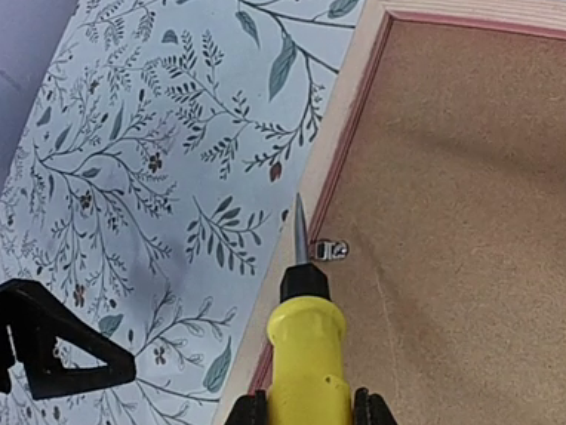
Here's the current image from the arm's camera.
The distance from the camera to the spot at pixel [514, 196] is 176 millimetres.
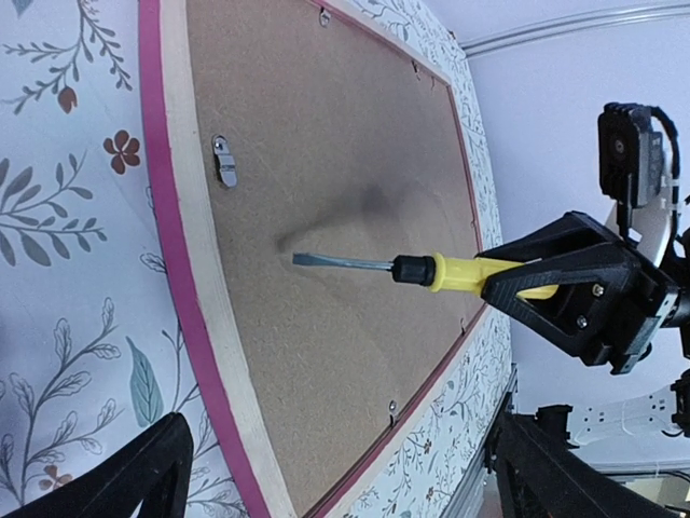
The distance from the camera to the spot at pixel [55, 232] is 98 millimetres.
